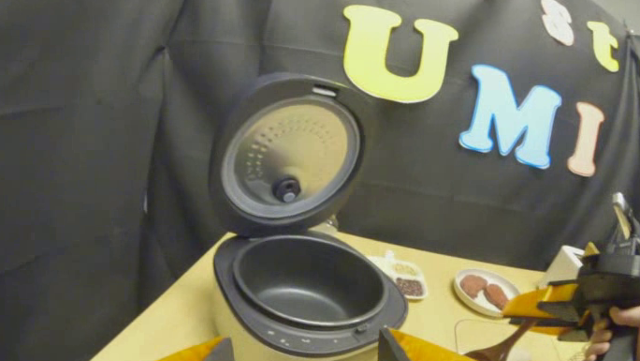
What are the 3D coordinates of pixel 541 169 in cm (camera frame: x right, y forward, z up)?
(79.9, 86.1, 5.9)

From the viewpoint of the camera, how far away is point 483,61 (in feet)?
2.61

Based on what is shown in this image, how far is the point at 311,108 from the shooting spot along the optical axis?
0.38 meters

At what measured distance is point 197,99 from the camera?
33.43 inches

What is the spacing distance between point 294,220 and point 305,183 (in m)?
0.07

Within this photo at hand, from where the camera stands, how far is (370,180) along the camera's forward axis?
91.4 cm

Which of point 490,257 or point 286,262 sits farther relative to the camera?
point 490,257

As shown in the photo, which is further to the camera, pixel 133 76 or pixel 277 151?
pixel 133 76

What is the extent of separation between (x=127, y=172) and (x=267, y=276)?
61.2cm

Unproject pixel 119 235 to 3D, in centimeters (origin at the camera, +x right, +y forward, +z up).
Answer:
(-61.7, 75.4, -18.5)

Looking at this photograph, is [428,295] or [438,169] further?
[438,169]

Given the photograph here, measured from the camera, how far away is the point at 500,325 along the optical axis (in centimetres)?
55.0

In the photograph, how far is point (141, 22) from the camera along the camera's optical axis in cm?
63.4

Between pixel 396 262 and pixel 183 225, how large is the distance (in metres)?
0.72

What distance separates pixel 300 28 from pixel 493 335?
42.03 inches

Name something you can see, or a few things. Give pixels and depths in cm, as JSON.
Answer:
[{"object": "round cream rice cooker", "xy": [304, 310], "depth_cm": 44.3}]

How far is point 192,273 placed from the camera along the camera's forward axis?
22.32 inches

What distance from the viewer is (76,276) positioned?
593 mm
